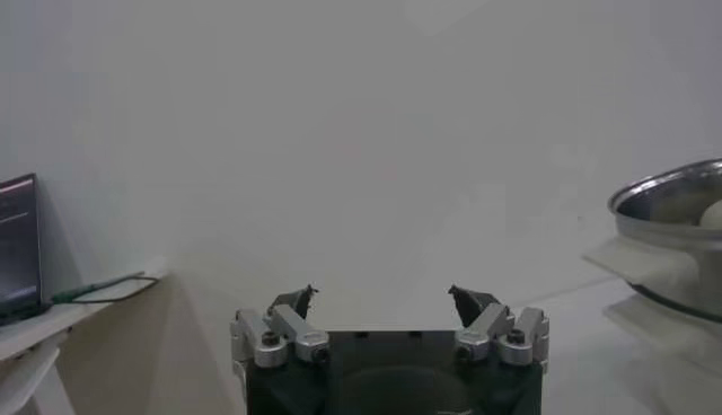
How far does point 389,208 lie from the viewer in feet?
2.21

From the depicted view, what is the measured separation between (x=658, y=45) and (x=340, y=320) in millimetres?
755

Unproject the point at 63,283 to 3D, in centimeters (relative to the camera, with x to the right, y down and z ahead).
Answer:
(-55.0, 13.7, 67.6)

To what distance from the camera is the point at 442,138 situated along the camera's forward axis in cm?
65.8

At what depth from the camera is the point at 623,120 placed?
66.6cm

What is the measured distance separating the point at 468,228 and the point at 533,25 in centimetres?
36.8

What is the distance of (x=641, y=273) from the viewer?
0.28 meters

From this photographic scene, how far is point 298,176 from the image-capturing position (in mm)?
660

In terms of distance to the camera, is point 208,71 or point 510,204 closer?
point 208,71

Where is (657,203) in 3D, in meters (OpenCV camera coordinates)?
(0.327, -0.006, 0.408)

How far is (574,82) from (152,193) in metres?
0.78

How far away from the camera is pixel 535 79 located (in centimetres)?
64.8

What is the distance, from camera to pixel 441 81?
643 mm

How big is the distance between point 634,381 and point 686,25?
61.0 centimetres

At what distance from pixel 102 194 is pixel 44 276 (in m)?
0.19

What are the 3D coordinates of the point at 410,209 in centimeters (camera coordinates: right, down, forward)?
(8.6, 0.0, 67.5)

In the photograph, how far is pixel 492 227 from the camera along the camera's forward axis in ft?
2.25

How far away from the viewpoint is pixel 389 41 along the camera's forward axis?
63.0 centimetres

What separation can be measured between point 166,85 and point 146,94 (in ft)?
0.13

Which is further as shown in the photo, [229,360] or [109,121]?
[229,360]
